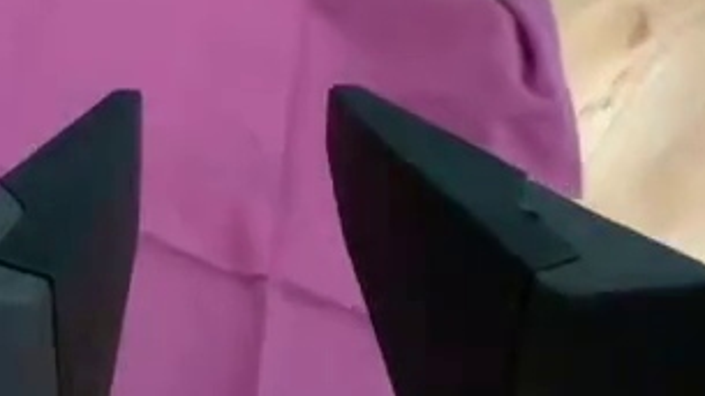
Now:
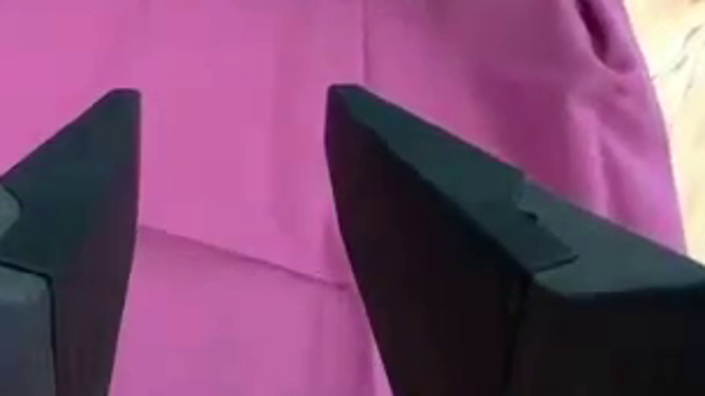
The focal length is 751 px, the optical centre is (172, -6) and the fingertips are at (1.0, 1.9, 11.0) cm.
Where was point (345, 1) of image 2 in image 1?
[286, 3]
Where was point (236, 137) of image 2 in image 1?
[159, 124]
